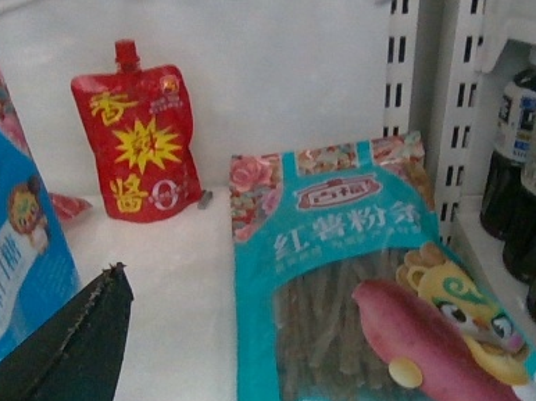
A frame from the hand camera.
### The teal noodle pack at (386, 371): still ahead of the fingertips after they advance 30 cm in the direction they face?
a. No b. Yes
a.

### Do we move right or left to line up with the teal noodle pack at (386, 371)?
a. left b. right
b.

